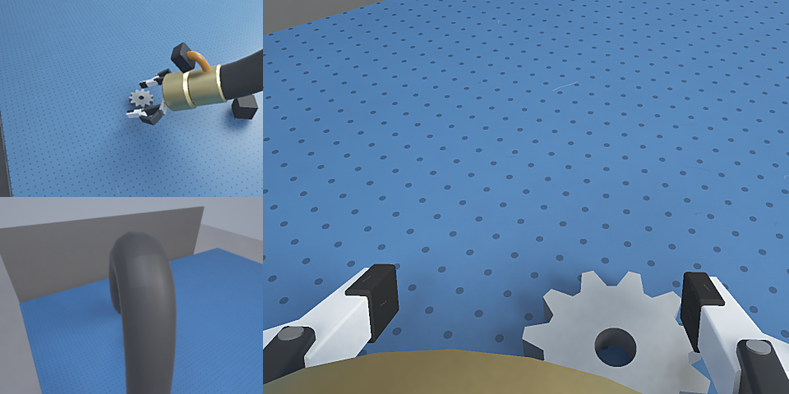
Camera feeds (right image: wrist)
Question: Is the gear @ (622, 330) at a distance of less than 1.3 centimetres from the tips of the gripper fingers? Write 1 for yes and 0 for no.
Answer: 0

